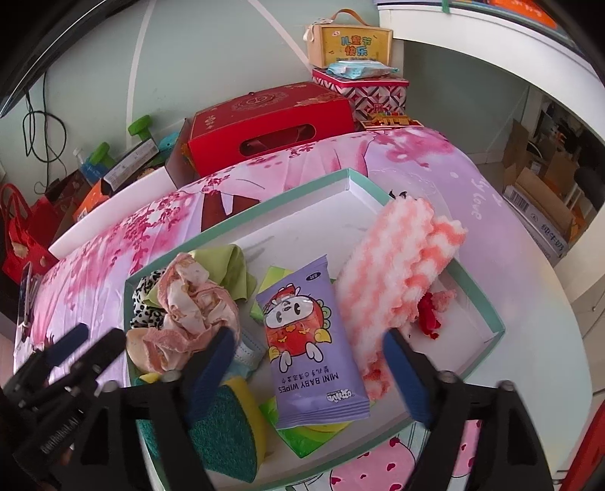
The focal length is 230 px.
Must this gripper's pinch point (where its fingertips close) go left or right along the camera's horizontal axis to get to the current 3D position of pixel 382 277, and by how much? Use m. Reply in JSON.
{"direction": "right", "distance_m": 0.045}

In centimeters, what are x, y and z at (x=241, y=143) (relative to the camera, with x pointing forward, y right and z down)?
(38.2, -12.3, -23.3)

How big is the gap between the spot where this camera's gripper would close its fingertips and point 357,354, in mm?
32

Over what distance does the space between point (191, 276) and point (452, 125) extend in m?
1.145

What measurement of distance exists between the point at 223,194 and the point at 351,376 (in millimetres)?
282

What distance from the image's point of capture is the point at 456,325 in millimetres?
161

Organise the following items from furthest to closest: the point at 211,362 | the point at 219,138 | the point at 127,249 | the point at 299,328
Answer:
the point at 219,138 > the point at 127,249 > the point at 299,328 > the point at 211,362

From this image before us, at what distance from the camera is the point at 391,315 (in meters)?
0.127

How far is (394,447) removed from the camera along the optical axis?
0.121m

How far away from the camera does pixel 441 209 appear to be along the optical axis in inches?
9.02

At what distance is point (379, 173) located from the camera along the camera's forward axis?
27.3 centimetres

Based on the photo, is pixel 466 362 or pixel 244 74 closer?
pixel 466 362

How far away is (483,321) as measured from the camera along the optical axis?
14.7 centimetres

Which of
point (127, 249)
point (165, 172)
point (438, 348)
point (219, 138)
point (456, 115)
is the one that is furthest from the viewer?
point (456, 115)

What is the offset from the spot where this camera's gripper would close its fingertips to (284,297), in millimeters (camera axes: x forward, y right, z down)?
(17, -15, -17)

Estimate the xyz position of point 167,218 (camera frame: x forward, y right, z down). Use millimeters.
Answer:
(292, -204, -71)

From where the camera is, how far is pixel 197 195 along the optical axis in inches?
12.08

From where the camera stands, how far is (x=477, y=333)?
0.503ft

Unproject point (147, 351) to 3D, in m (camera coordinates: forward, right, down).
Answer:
(0.121, -0.106, 0.057)

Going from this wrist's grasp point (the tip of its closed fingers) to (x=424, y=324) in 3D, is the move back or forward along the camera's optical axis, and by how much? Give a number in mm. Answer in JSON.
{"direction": "forward", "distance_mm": 23}

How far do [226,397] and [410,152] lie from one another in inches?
14.62

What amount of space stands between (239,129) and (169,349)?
1.290 ft

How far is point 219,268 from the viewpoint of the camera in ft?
0.590

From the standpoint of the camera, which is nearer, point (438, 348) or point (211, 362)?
point (211, 362)

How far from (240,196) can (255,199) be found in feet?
0.085

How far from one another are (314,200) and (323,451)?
24.4 cm
